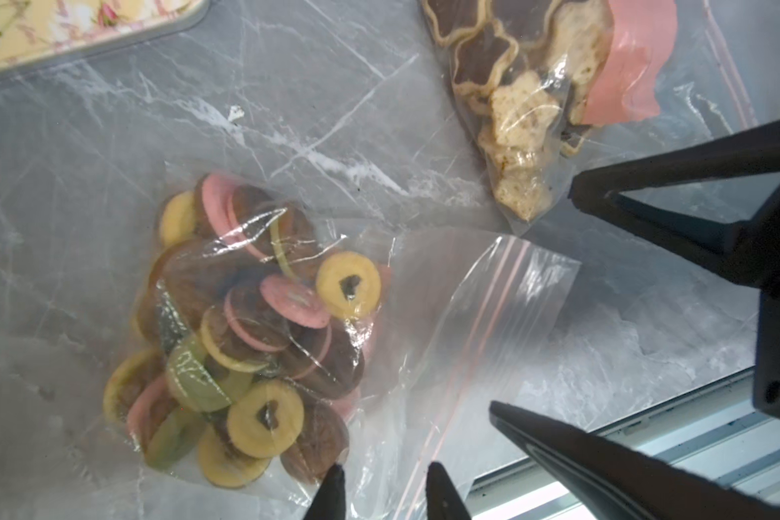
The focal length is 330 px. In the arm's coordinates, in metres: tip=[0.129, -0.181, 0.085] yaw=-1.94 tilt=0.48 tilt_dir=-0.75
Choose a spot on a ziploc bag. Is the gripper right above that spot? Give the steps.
Ziploc bag: pixel (324, 340)
Going straight down, the gripper lands at: (363, 402)
Offset right in the picture: about -0.017 m
Offset up in the picture: about 0.031 m
Picture right, in the arm's axes = (cos(yaw), sin(yaw)) = (cos(-1.94), sin(-1.94)) = (-0.361, -0.933)
Picture up, in the arm's axes = (-sin(yaw), cos(yaw)) = (0.933, -0.361)
Move = offset right * picture right + offset up * picture up = -0.017 * (-0.361, -0.933) + 0.031 * (0.933, -0.361) = (0.035, 0.005) m
New position = tip + move = (0.129, -0.181) + (0.035, 0.005) = (0.164, -0.176) m
Length of the move = sqrt(0.035^2 + 0.005^2) = 0.035 m
Lined up (within 0.02 m)? 0.035 >= 0.02, so no
